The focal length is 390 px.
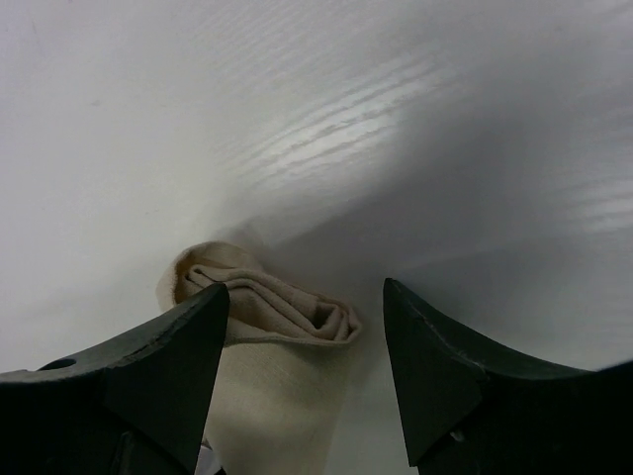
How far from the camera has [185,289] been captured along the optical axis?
149 millimetres

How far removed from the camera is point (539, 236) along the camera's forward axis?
0.389 feet

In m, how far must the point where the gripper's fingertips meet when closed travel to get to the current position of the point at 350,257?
0.022

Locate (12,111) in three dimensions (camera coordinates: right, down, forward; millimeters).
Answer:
(-163, -68, 205)

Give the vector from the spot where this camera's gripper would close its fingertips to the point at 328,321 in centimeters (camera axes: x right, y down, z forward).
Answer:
(0.9, 1.2, 0.0)

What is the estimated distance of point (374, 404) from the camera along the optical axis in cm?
17.6

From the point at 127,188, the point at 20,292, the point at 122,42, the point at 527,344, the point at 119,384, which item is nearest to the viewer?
the point at 119,384

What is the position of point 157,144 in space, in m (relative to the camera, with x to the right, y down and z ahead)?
(-0.070, -0.042, 0.171)

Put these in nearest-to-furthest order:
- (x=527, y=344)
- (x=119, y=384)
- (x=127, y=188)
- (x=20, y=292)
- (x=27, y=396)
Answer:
(x=27, y=396)
(x=119, y=384)
(x=527, y=344)
(x=127, y=188)
(x=20, y=292)

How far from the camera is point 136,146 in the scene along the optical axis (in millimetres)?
176

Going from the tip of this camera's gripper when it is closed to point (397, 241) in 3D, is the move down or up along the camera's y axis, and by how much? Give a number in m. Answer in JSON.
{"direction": "up", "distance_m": 0.019}

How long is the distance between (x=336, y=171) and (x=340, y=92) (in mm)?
27

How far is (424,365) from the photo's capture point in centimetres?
9.4

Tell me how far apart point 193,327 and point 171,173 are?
0.090 m

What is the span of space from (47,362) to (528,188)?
366mm

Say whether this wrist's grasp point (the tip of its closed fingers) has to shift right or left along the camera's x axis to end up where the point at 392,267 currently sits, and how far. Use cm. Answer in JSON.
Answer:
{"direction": "right", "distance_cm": 3.2}

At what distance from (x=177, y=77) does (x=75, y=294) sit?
0.175 m

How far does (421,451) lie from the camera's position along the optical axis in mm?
98

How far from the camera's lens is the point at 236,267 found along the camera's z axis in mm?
159

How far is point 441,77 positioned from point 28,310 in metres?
0.328

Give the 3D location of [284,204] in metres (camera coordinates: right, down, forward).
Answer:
(-0.013, -0.014, 0.154)

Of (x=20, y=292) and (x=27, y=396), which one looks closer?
(x=27, y=396)

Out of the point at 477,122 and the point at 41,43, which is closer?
the point at 477,122

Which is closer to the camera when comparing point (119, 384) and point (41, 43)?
point (119, 384)

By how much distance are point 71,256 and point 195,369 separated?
0.174 meters

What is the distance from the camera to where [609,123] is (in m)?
0.100

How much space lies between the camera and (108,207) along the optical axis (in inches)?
7.98
